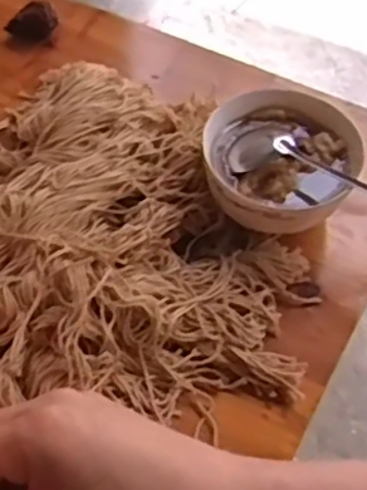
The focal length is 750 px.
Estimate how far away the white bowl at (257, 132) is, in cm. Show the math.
Opposite edges: (203, 161), (365, 161)
Real size ≈ 11.5 cm
Size in pixels = 365 - 203 = 162 px
Depth = focal length · real size / size in pixels = 750 · 11.5 / 162 = 53.2 cm
